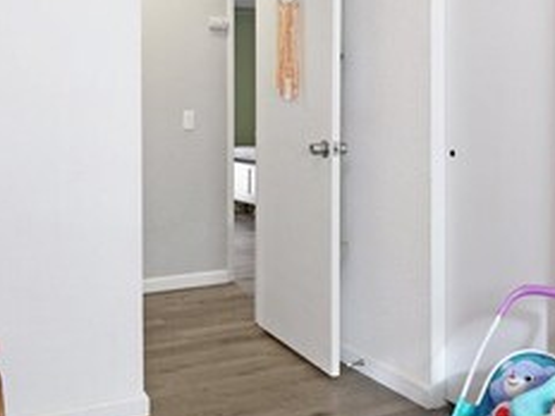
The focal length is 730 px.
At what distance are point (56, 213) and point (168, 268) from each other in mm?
2096

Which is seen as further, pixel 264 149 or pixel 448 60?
pixel 264 149

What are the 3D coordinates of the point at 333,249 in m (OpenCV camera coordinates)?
(0.23, 0.16, 3.03)

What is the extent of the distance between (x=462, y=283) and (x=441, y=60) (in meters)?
0.82

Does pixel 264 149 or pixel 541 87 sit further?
pixel 264 149

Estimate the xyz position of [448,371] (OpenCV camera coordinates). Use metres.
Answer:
(0.63, 0.59, 2.82)

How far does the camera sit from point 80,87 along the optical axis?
2.53 m

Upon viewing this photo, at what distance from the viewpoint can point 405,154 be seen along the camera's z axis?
9.40ft

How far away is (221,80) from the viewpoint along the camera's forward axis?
4632 millimetres

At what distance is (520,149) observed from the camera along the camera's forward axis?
2.42m

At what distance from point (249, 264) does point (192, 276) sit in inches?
25.2

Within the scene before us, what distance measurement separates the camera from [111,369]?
2.72 metres

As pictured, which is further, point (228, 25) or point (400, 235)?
point (228, 25)

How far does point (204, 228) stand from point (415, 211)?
212 cm

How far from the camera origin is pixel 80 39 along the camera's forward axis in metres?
2.50

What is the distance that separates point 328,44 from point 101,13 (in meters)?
0.94

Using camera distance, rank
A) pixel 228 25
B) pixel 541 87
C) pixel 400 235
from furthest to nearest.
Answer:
pixel 228 25 > pixel 400 235 > pixel 541 87

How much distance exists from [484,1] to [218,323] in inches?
86.6

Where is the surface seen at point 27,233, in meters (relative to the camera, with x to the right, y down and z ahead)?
(-0.86, 0.08, 2.50)

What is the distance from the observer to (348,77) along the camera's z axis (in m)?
3.19

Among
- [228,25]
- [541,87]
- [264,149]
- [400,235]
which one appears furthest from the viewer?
[228,25]

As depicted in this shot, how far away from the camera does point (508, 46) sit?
2.42 meters

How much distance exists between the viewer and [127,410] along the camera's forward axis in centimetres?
275
